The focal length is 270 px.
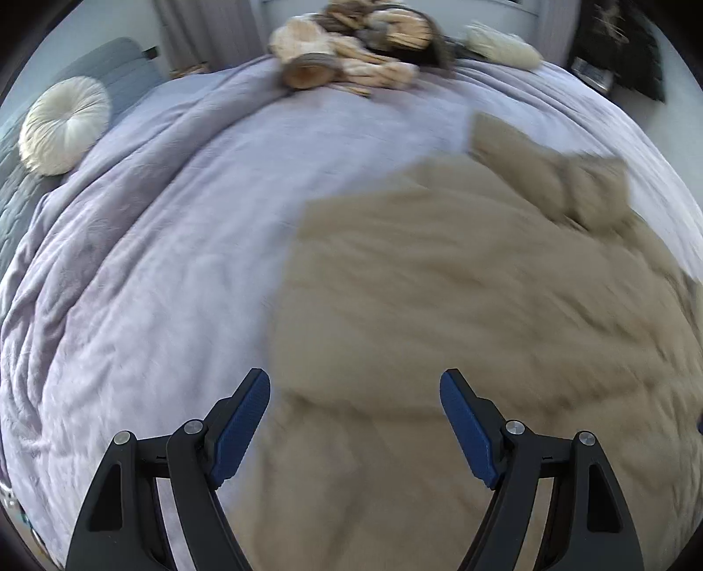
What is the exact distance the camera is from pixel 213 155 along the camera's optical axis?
36.2 centimetres

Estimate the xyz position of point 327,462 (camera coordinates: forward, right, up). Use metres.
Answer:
(0.146, -0.016, -0.100)

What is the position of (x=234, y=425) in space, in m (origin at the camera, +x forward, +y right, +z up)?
(0.076, -0.039, -0.041)

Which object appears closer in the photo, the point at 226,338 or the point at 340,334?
the point at 340,334

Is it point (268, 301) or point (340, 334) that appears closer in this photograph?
point (340, 334)

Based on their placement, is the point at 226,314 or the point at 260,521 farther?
the point at 226,314

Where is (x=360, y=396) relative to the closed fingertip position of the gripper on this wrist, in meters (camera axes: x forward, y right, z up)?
(0.031, 0.005, -0.025)

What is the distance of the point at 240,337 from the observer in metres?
0.220

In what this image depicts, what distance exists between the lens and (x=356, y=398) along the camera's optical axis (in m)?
0.162

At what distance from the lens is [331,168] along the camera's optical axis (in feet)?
0.993

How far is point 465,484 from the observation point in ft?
0.426

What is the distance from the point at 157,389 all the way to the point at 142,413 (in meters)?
0.035

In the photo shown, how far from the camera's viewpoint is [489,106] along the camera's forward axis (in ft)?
1.190

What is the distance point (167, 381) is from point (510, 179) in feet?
1.237

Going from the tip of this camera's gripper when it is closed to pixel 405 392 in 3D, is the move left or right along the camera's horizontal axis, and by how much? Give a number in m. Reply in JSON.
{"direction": "right", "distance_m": 0.032}

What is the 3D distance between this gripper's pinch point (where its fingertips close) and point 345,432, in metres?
0.053

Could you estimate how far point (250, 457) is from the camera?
6.70 inches

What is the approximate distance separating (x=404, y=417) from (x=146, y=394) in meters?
0.245

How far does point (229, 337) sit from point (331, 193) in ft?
0.591

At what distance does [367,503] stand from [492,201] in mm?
233

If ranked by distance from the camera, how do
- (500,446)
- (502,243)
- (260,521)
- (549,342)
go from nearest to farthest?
1. (500,446)
2. (260,521)
3. (549,342)
4. (502,243)

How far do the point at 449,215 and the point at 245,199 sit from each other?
9.64 inches

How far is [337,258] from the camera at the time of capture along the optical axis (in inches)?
7.95

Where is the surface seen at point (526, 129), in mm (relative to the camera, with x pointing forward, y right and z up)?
(325, 294, 289)

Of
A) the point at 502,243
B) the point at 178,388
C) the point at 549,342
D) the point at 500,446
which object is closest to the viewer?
the point at 500,446

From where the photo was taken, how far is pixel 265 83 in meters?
0.408

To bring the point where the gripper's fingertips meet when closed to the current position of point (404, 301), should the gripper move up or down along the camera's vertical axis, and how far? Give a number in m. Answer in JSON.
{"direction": "up", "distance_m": 0.034}
